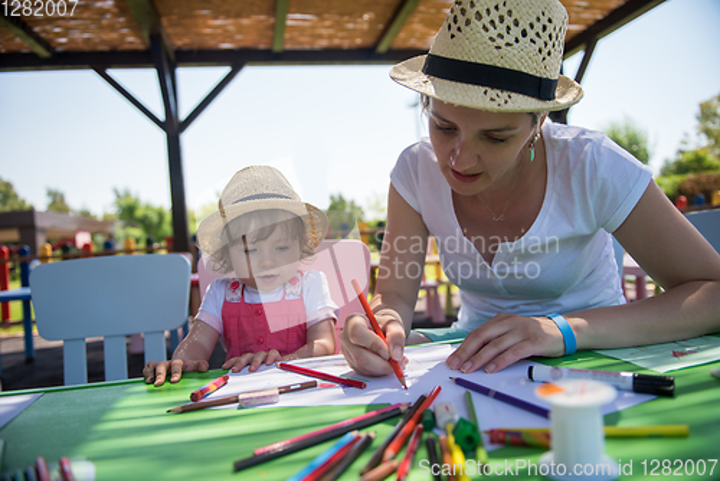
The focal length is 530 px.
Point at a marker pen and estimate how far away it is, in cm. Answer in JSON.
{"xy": [608, 378], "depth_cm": 52.4}
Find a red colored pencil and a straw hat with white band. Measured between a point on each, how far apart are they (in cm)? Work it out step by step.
Red colored pencil: pixel (330, 428), depth ≈ 45.8 cm
Straw hat with white band: pixel (259, 199), depth ≈ 86.4 cm
Offset across the image ≈ 26.9 cm
Depth offset = 86.4 − 45.8 = 40.6 cm
Straight-line distance = √(offset across the image² + depth offset²) = √(26.9² + 40.6²) = 48.7 cm
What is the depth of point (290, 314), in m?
1.01
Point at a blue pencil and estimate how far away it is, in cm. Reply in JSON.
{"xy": [503, 396], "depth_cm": 50.3}
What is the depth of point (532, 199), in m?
0.88
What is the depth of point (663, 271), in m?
0.75
